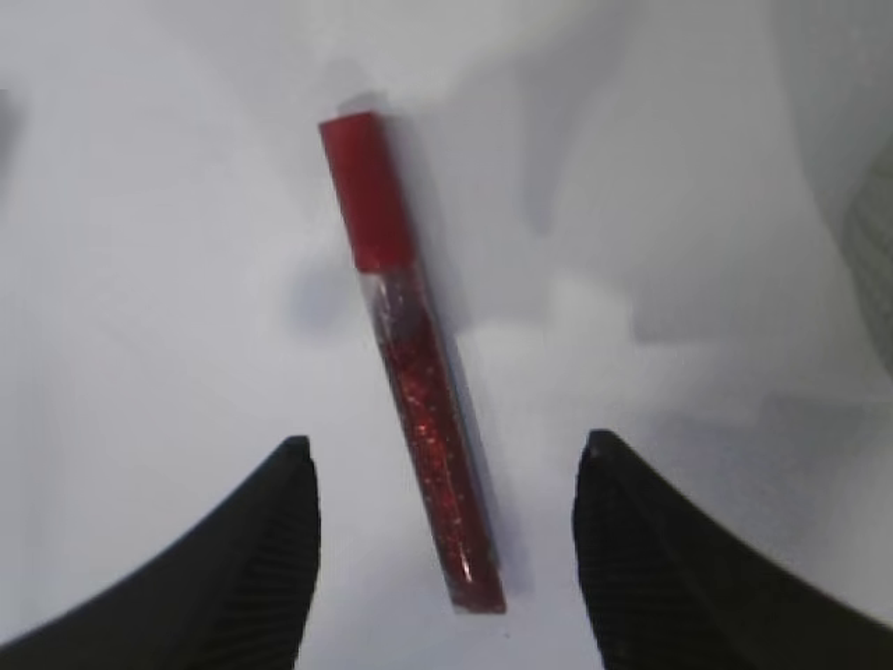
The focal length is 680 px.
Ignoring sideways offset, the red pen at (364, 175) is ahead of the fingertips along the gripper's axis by 4.3 cm.
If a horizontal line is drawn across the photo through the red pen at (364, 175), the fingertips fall below it.
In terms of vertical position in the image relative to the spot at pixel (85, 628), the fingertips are further up.
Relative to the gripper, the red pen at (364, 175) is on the left.
